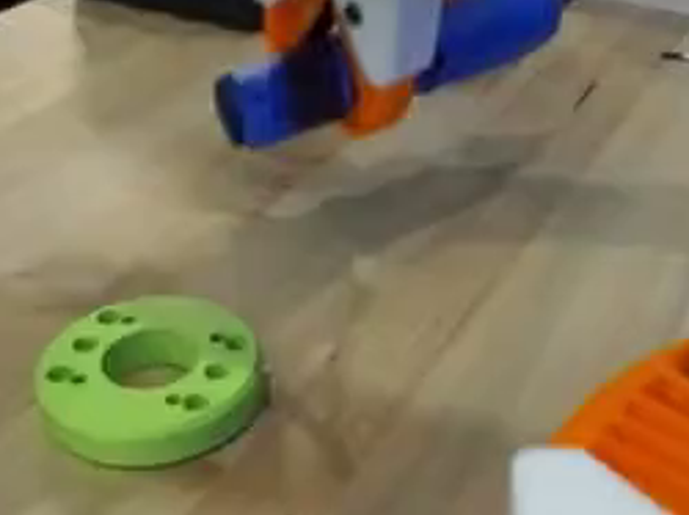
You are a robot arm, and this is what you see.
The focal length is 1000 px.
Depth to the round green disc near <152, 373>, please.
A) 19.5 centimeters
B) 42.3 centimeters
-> B
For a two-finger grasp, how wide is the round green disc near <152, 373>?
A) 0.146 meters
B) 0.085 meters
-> B
